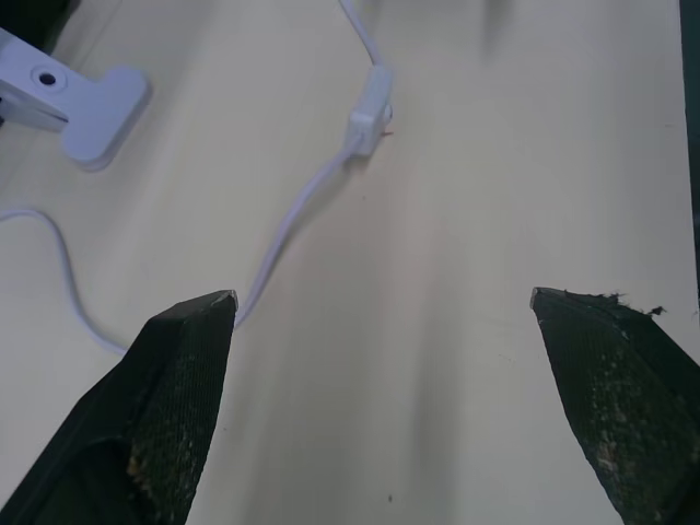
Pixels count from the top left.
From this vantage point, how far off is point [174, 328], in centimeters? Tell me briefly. About 7.5cm from the camera.
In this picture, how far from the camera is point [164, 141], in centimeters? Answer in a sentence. That's 26.7cm.
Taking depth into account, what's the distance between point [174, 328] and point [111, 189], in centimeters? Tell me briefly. roughly 21.9cm
